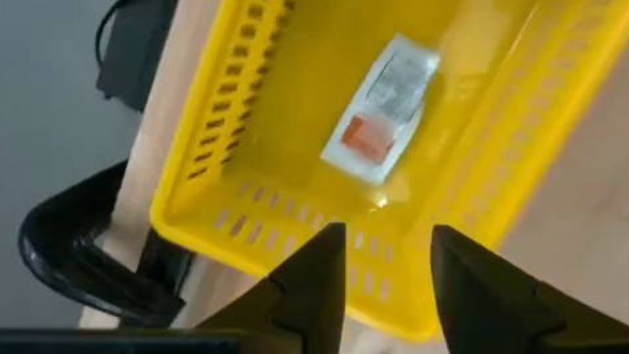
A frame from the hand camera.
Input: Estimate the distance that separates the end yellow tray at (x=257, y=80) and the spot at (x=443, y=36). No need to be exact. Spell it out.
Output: eighty millimetres
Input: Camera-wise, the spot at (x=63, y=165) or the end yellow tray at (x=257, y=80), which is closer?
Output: the end yellow tray at (x=257, y=80)
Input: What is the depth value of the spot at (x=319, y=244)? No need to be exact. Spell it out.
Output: ninety-three millimetres
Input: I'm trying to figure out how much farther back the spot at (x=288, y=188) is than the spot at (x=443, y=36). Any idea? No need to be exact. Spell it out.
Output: twenty-seven millimetres
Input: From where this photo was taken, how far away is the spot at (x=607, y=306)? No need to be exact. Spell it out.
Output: one hundred ninety-nine millimetres
